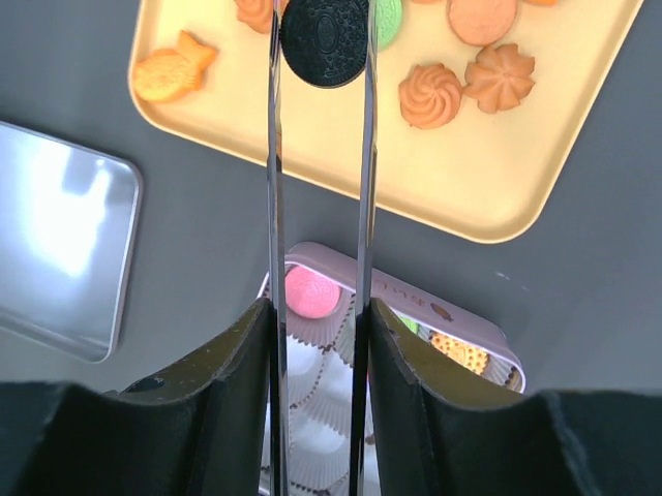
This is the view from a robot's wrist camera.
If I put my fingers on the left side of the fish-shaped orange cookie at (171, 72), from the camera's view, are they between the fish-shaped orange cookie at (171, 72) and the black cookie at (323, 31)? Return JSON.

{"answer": "no"}

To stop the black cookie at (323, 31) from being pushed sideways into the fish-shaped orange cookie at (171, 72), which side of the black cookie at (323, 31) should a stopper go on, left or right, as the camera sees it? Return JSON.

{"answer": "left"}

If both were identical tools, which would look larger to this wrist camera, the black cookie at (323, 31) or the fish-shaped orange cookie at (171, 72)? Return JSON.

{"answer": "the black cookie"}

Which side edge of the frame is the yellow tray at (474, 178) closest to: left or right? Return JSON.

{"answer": "right"}

